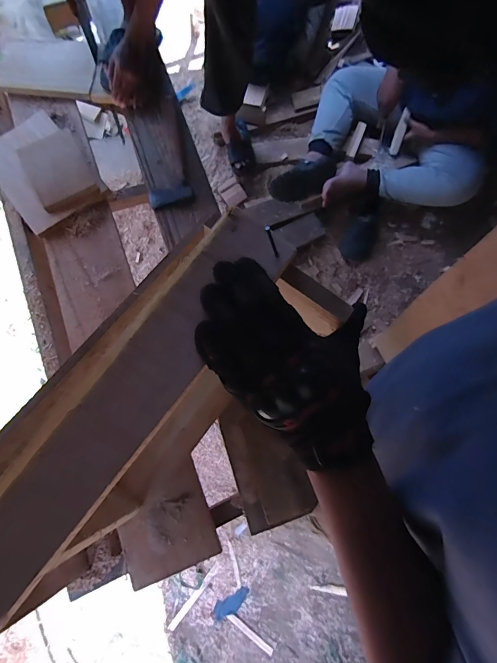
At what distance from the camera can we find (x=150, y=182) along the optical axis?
0.922 m

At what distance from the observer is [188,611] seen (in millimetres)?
1468

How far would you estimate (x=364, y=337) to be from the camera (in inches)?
56.67

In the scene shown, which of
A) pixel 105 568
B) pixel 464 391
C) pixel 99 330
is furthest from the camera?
pixel 105 568

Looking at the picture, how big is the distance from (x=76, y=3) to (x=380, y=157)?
4.081 feet

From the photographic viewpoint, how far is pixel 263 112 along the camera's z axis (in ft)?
5.520

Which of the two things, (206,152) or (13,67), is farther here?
(206,152)

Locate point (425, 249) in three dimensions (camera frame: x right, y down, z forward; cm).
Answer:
(76.5, -35.5, 154.9)

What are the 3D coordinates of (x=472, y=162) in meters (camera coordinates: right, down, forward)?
(0.885, -0.666, 1.415)

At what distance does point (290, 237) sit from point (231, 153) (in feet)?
1.556

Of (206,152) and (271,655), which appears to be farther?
(206,152)

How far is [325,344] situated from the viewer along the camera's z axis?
329 millimetres

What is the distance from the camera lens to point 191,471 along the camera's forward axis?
2.334ft

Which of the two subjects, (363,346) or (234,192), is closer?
(363,346)

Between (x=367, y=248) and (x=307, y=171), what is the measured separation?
1.337 ft

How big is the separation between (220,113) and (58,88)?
0.675 meters

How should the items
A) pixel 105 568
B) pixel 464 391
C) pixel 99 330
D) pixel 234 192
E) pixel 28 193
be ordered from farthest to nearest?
pixel 234 192
pixel 28 193
pixel 105 568
pixel 99 330
pixel 464 391

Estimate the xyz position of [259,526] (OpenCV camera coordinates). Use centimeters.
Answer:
(2.0, 36.5, 67.0)

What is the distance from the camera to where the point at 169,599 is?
150.0 centimetres

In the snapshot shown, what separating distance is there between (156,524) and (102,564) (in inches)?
4.90

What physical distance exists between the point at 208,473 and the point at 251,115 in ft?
5.275

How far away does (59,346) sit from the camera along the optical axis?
0.804m

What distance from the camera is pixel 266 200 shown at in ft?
5.219
